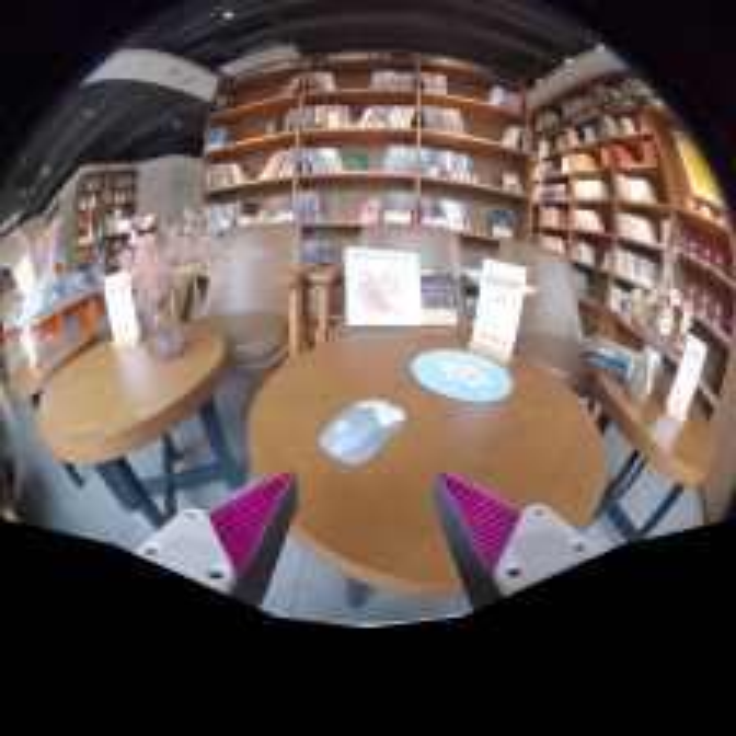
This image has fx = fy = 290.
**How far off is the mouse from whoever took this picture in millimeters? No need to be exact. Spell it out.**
three hundred thirty-six millimetres

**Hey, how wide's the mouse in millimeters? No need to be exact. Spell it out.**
sixty-one millimetres

